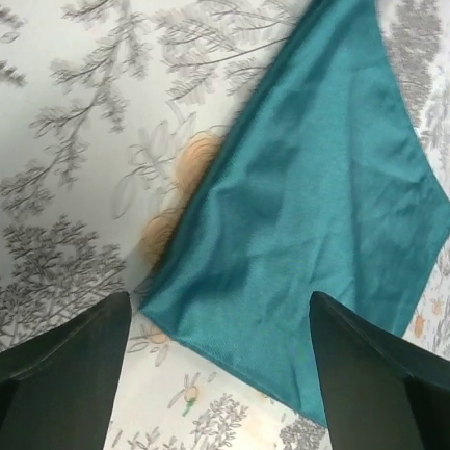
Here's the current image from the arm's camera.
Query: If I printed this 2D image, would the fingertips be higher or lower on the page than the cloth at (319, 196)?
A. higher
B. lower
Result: B. lower
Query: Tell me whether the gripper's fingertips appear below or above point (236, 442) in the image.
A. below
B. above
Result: B. above
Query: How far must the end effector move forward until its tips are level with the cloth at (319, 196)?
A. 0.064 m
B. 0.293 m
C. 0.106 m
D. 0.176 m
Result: C. 0.106 m
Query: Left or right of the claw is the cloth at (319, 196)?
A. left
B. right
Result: B. right
